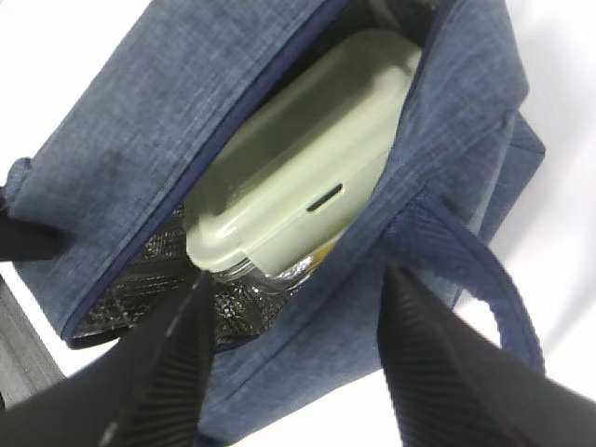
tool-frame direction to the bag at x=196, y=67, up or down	Up.
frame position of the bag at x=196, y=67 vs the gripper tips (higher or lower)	Higher.
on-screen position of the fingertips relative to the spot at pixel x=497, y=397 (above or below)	Above.
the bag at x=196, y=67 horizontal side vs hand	Left.
